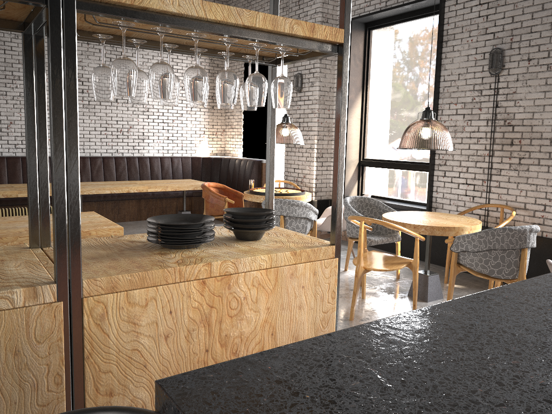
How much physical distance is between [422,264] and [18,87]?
7.19 m

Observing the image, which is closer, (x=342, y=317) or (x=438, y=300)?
(x=342, y=317)

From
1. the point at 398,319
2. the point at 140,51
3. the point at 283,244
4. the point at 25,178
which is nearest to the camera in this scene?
the point at 398,319

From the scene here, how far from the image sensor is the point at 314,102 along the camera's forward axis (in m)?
7.45

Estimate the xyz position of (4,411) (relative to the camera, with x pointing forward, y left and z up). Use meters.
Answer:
(1.53, 0.87, -0.68)

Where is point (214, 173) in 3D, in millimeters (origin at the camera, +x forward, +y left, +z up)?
(9650, 1246, 472)

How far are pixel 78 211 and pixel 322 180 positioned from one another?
6.22 m

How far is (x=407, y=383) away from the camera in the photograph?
0.91 m

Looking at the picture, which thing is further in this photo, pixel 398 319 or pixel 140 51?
pixel 140 51

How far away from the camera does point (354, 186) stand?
7484 millimetres

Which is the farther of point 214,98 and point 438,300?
point 214,98

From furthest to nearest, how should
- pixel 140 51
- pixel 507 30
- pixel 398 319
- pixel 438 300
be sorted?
pixel 140 51
pixel 507 30
pixel 438 300
pixel 398 319

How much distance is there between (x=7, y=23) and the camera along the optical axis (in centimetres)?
187

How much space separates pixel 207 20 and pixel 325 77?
19.2 ft

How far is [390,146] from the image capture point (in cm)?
707

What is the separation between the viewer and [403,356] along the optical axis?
1.02m

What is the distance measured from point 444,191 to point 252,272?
15.0 ft

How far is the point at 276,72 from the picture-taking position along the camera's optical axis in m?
2.65

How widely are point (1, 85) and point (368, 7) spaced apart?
6156 mm

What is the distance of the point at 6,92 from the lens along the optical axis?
813cm

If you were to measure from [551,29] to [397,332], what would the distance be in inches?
193

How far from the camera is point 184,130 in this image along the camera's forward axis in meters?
10.0

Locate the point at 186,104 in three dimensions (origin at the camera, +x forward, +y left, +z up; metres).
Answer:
(10.00, 1.87, 1.94)
